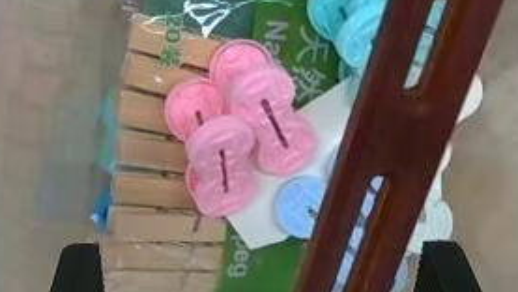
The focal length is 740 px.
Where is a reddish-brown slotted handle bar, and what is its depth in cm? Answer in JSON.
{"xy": [421, 94], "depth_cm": 13.6}
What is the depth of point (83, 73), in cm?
29.0
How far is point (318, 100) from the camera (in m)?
0.277
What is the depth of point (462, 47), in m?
0.130
